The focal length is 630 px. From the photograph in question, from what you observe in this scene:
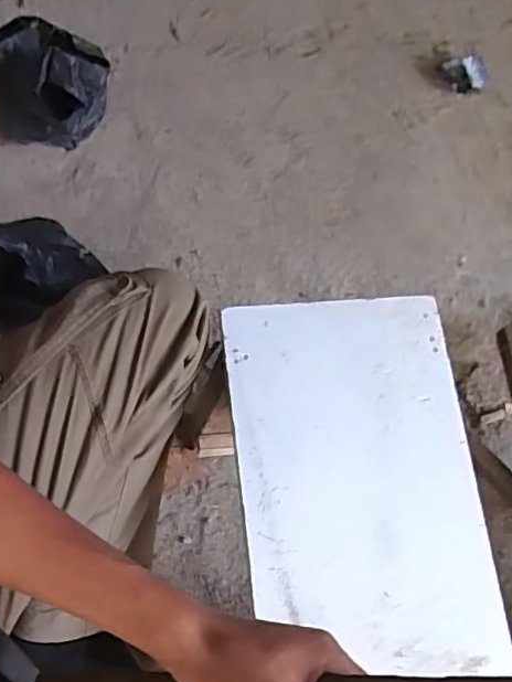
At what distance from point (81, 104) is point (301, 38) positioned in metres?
0.440

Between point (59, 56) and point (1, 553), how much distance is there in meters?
0.694

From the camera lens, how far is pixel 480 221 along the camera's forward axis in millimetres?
1054

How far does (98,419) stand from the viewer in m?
0.531

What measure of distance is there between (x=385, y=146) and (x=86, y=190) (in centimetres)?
46.9

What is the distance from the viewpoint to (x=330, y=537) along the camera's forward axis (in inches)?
22.61

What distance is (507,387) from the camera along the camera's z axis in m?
0.981

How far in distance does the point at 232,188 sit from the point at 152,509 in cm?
52.8

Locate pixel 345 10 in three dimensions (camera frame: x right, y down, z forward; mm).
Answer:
(125, -518, 1192)

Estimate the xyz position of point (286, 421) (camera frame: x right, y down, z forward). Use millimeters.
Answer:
(23, 84, 617)

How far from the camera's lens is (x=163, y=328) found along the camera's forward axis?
0.593 m

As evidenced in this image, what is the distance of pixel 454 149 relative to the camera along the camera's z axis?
111.5 cm

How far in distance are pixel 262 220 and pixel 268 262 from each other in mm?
68

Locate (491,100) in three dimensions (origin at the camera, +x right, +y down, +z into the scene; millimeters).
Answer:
(348, -353, 1159)

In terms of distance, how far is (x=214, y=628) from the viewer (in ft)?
1.126

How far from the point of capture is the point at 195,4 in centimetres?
114.7

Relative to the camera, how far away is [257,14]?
112.1 centimetres

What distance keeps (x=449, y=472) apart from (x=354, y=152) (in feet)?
1.998
